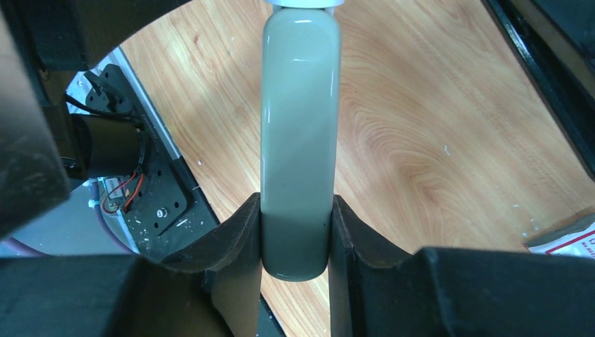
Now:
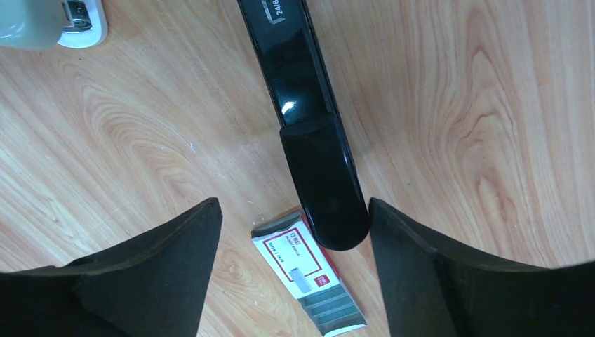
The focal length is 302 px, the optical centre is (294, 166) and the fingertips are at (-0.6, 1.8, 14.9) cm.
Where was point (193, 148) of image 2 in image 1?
[447, 150]
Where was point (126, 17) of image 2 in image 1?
[392, 52]
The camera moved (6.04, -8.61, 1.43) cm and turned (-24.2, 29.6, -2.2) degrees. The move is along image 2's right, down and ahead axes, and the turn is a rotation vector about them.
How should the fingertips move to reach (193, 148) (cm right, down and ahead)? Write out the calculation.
In image 1: (447, 150)
Lens distortion: small
Without the rotation = (447, 150) rotated by (24.2, -29.6, 2.2) degrees = (287, 21)
Disparity in y = 21 - 148 = -127 px
Pixels from centre = 21 - 166 = -145 px
Depth = (focal length * move down - pixels from centre * move ahead) / disparity = (302 * (-8.61) - (-145) * 1.43) / (-127) = (-2600.22 - (-207.35)) / (-127) = -2392.87 / (-127) = 18.8 cm
Right of the camera = (x - centre x) * depth / focal length = (193 - 294) * 18.8 / 302 = -6.3 cm
Down from the camera = (y - centre y) * depth / focal length = (148 - 166) * 18.8 / 302 = -1.1 cm
Offset = (right, down, depth) - fingertips = (-6.3, -1.1, 18.8) - (-0.6, 1.8, 14.9) = (-5.7, -2.9, 3.9) cm
If I closed now, would that point be between the fingertips? no
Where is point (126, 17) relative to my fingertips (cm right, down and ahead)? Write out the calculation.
In image 1: (392, 52)
Lens distortion: small
Without the rotation = (392, 52) rotated by (24.2, -29.6, 2.2) degrees = (243, -124)
Disparity in y = -124 - 17 = -141 px
Pixels from centre = -124 - 166 = -290 px
Depth = (focal length * move down - pixels from centre * move ahead) / disparity = (302 * (-8.61) - (-290) * 1.43) / (-141) = (-2600.22 - (-414.7)) / (-141) = -2185.52 / (-141) = 15.5 cm
Right of the camera = (x - centre x) * depth / focal length = (126 - 294) * 15.5 / 302 = -8.6 cm
Down from the camera = (y - centre y) * depth / focal length = (17 - 166) * 15.5 / 302 = -7.6 cm
Offset = (right, down, depth) - fingertips = (-8.6, -7.6, 15.5) - (-0.6, 1.8, 14.9) = (-8.0, -9.4, 0.6) cm
If I closed now, would that point be between the fingertips? no
